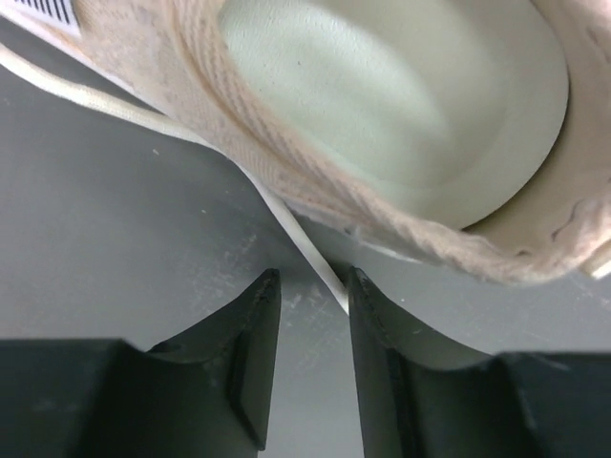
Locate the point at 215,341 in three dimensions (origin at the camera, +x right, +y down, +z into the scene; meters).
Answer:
(-0.020, 0.024, 0.078)

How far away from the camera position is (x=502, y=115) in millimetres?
87

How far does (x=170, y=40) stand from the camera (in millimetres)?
60

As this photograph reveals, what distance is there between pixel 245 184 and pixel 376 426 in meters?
0.091

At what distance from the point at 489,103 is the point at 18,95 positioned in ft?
0.504

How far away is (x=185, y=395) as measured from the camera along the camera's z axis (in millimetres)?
51

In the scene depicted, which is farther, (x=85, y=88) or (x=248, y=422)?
(x=85, y=88)

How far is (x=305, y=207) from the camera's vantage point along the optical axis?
0.238 feet

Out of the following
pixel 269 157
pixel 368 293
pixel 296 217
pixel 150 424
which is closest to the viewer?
pixel 150 424

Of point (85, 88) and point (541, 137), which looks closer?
point (541, 137)

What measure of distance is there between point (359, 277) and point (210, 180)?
6.6cm

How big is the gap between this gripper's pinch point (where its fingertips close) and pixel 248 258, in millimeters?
27

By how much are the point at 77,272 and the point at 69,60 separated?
0.273 feet

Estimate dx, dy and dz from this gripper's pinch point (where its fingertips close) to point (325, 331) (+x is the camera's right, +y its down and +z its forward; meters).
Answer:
(0.005, 0.025, 0.012)

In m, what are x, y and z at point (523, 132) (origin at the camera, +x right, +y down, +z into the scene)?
(0.050, -0.023, 0.087)

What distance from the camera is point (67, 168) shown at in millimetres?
140

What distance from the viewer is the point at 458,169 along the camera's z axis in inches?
3.60

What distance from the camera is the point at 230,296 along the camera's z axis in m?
0.157

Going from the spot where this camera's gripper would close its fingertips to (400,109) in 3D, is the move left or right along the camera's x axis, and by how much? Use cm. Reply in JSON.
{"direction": "right", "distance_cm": 2.1}

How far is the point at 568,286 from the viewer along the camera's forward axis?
148 millimetres

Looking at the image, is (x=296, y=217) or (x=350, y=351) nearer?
(x=296, y=217)

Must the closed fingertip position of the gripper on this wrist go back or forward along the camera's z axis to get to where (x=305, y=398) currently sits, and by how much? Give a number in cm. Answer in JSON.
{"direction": "forward", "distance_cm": 2.5}

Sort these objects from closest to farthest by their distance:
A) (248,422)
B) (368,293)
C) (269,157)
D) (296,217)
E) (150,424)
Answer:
(150,424) < (269,157) < (248,422) < (368,293) < (296,217)

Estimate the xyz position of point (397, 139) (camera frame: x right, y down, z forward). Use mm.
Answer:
(22, -23, 94)

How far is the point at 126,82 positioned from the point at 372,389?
90 mm

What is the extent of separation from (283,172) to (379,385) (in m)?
0.052

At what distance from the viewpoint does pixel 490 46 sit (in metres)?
0.082
